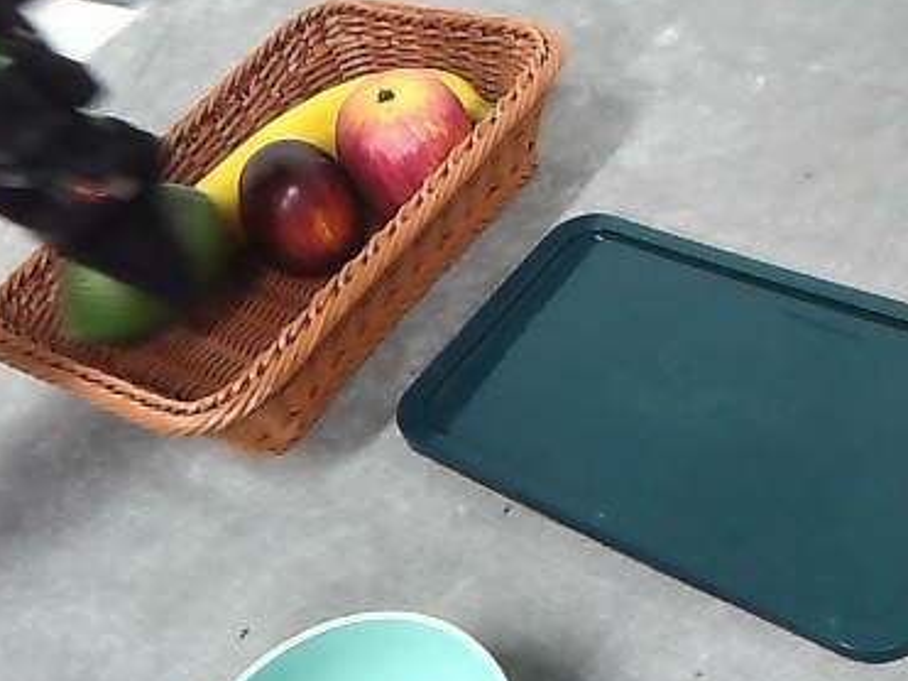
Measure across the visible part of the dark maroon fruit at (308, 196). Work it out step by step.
Real size ≈ 6.1 cm
Endpoints: (256, 249), (340, 166)
Size in the image = √((340 − 256)² + (249 − 166)²) = 118 px
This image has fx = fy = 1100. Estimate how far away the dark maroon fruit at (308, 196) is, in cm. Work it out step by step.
Depth = focal length × real size / size in the image = 1100 × 6.1 / 118 = 56.9 cm
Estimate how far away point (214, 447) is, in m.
0.539
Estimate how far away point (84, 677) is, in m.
0.473
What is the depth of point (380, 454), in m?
0.513
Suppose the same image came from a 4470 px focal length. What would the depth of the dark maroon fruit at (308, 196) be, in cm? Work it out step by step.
Depth = focal length × real size / size in the image = 4470 × 6.1 / 118 = 231.1 cm
